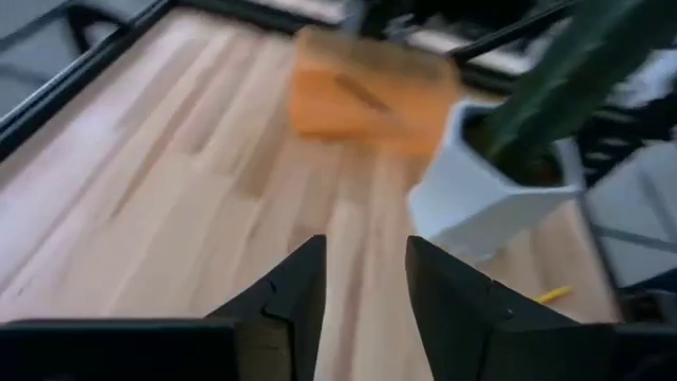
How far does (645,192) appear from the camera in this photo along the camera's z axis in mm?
2116

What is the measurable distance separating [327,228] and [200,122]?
0.23 metres

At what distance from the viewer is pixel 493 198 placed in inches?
12.22

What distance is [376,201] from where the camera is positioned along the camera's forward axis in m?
0.44

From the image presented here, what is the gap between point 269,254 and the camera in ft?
1.20

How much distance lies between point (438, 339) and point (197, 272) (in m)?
0.31

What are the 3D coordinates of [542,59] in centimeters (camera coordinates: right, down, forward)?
(17.0, -11.3, 28.6)

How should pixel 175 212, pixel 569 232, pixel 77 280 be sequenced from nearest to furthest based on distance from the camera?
pixel 77 280, pixel 175 212, pixel 569 232

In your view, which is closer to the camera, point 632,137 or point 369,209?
point 369,209

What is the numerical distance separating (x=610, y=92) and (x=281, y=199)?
328 mm

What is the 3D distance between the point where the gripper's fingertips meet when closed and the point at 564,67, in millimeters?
250

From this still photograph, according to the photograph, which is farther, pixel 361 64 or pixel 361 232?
pixel 361 64

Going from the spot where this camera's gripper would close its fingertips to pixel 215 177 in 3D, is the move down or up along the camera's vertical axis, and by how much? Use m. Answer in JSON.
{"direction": "up", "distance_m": 0.039}

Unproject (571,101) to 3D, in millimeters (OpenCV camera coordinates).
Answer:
(184, -74, 271)

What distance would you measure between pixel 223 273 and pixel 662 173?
9.843 ft

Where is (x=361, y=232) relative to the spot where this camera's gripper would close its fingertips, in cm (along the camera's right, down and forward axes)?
(1.4, 2.7, 29.7)

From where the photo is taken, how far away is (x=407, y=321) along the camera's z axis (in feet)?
1.16

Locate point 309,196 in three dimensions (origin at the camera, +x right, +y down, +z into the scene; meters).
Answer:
(-0.039, 0.003, 0.423)

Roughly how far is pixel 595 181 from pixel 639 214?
1655 mm

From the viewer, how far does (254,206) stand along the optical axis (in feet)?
1.30

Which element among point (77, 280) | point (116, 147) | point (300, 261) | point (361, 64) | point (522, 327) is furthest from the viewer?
point (361, 64)

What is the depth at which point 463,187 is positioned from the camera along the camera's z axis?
0.33 m

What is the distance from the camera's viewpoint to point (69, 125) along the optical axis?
41.2cm

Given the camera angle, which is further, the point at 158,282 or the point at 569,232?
the point at 569,232

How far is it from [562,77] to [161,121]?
0.45 metres

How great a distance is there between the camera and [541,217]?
33.5 centimetres

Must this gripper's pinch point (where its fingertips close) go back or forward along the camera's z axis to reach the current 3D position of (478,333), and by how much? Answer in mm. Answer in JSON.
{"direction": "back", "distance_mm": 46}
